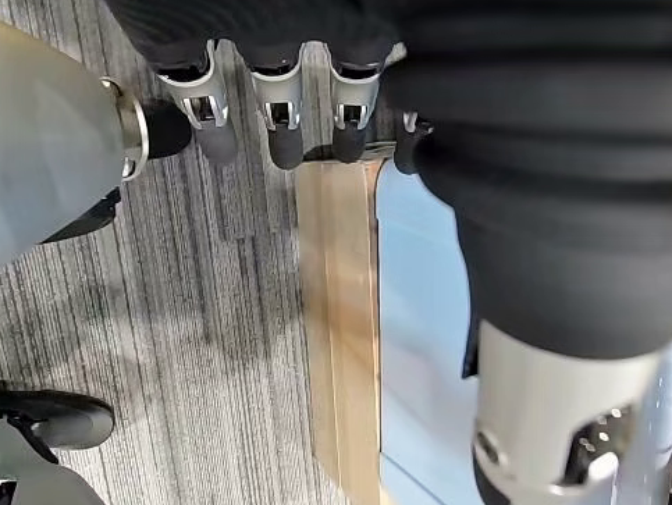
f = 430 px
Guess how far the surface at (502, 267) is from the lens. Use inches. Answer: 2.8 in
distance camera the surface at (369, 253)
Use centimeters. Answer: 49.4 cm
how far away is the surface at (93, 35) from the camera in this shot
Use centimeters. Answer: 48.7 cm
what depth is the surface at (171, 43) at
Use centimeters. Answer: 9.3 cm
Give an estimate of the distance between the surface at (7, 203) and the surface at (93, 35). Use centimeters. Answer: 50.0 cm
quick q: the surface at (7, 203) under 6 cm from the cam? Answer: no
